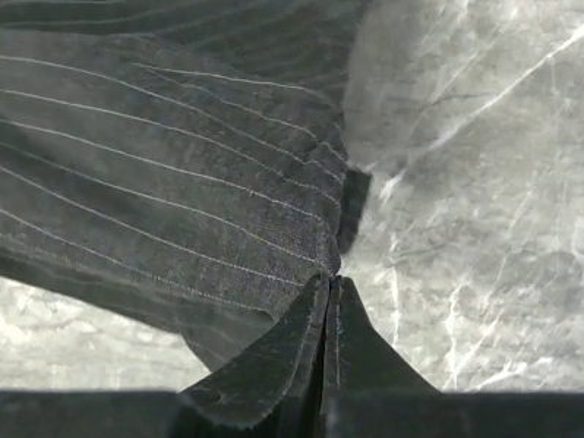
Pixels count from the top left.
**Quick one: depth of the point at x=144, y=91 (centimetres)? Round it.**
32

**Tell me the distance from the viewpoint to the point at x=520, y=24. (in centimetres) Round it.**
30

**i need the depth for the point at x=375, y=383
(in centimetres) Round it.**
8

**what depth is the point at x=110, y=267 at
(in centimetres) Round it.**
32

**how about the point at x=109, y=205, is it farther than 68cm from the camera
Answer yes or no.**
no

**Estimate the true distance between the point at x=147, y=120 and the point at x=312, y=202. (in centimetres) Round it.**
10

